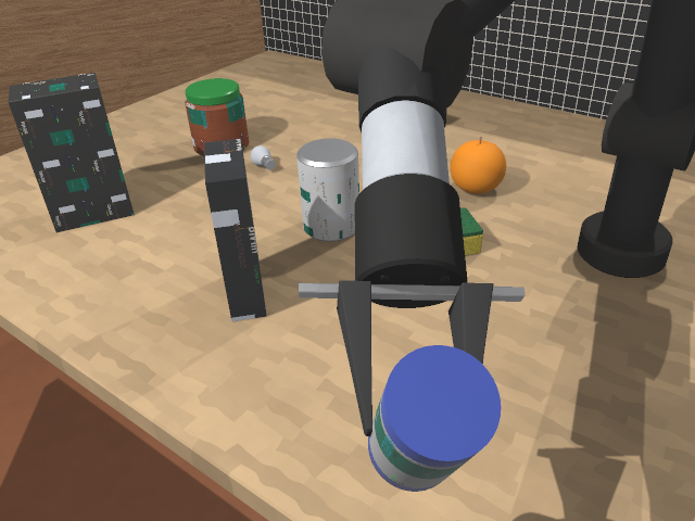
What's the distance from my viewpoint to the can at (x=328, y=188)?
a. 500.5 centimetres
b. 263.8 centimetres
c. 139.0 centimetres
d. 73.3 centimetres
d. 73.3 centimetres
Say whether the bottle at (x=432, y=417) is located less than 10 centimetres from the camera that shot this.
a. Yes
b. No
b. No
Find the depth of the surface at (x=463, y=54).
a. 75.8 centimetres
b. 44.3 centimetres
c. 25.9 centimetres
b. 44.3 centimetres
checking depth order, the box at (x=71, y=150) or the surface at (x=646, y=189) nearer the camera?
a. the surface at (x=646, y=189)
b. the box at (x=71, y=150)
a. the surface at (x=646, y=189)
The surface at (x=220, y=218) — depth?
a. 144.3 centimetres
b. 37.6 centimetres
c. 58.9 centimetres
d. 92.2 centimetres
c. 58.9 centimetres
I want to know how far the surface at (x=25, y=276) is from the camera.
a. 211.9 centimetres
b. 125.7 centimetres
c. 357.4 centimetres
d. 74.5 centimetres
d. 74.5 centimetres
